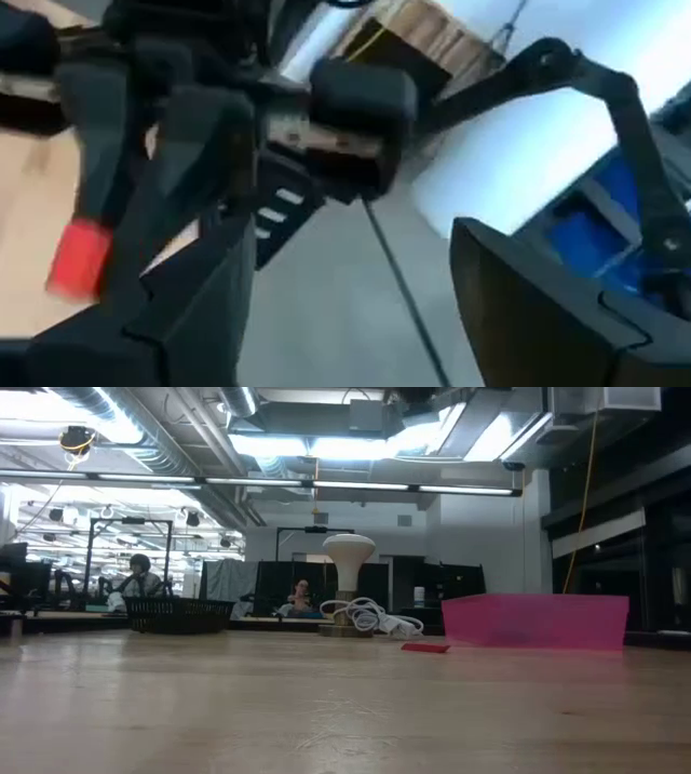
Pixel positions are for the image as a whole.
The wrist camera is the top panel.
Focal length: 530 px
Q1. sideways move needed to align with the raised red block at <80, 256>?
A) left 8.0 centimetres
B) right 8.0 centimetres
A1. A

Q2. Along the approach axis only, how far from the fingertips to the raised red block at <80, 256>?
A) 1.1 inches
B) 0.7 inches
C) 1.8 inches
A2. C

